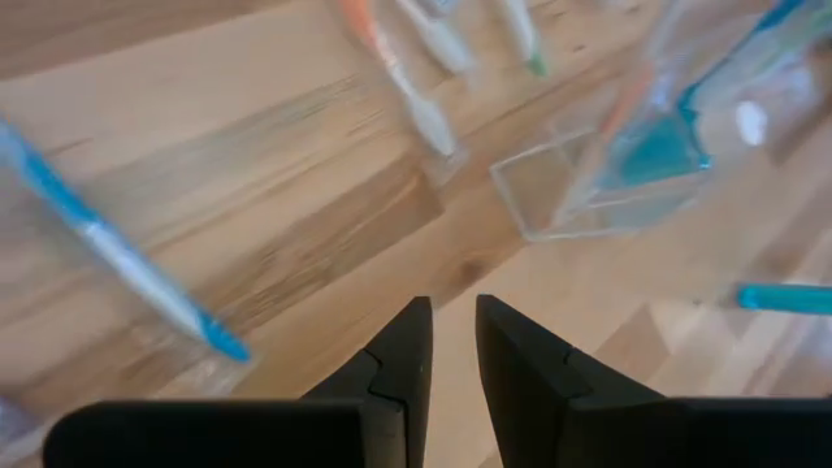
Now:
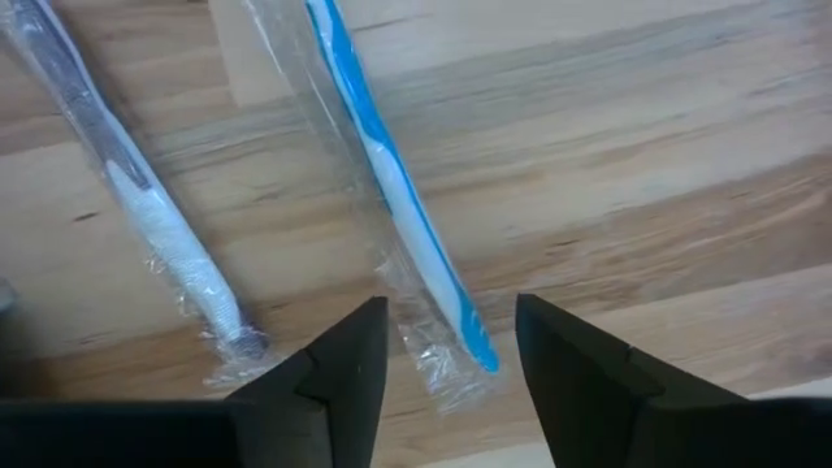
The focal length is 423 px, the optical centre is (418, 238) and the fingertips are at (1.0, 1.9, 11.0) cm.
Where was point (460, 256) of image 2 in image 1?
[196, 287]
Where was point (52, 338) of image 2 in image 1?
out of view
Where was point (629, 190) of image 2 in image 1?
[297, 208]
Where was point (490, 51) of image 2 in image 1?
[166, 146]
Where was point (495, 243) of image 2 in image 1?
[219, 270]
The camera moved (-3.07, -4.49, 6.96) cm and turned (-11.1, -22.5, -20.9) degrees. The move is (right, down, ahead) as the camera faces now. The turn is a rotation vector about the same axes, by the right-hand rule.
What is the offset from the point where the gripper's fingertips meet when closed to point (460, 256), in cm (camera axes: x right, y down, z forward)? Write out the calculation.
Match in image 1: (196, 287)
Lens distortion: small
With the camera's turn undone = (196, 287) rotated by (11.1, 22.5, 20.9) degrees = (387, 159)
Disparity in y = 159 - 256 = -97 px
Pixels from centre = 159 - 238 = -79 px
Depth = (focal length * move down - pixels from centre * move ahead) / disparity = (423 * (-4.49) - (-79) * 6.96) / (-97) = (-1899.27 - (-549.84)) / (-97) = -1349.43 / (-97) = 13.9 cm
Right of the camera = (x - centre x) * depth / focal length = (460 - 418) * 13.9 / 423 = 1.4 cm
Down from the camera = (y - centre y) * depth / focal length = (256 - 238) * 13.9 / 423 = 0.6 cm
Offset = (right, down, depth) - fingertips = (1.4, 0.6, 13.9) - (1.0, 1.9, 11.0) = (0.4, -1.3, 2.9) cm
Between the fingers? no
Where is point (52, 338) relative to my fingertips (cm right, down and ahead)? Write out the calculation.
Match in image 1: out of view, so can't triangulate
Estimated depth ≈ 13.2 cm
Right of the camera ≈ -11.6 cm
Down from the camera ≈ 3.2 cm
Offset = (right, down, depth) - fingertips = (-11.6, 3.2, 13.2) - (1.0, 1.9, 11.0) = (-12.6, 1.3, 2.2) cm
Between the fingers? no
